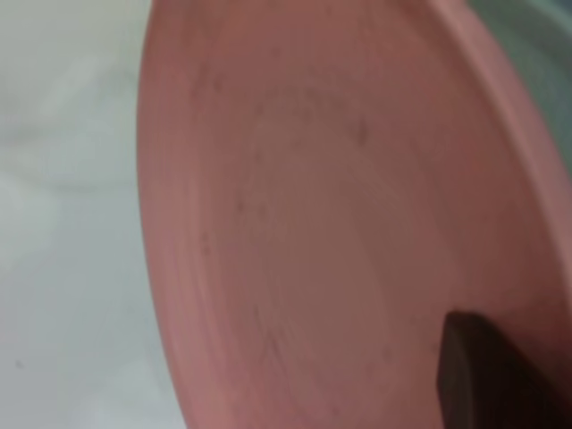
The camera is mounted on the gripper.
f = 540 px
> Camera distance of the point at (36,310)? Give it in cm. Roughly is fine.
32 cm
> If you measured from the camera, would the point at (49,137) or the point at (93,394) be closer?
The point at (93,394)
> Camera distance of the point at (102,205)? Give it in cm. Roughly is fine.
35 cm
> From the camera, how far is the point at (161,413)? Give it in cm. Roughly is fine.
31 cm
